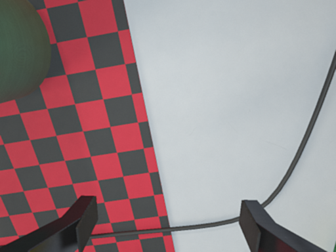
From the camera's viewpoint, the closer of the surface at x=10, y=32 and the surface at x=158, y=78 is the surface at x=10, y=32.
The camera is separated from the surface at x=72, y=66 by five inches.
The actual distance between the surface at x=84, y=50 and the surface at x=103, y=84 is close to one inch.
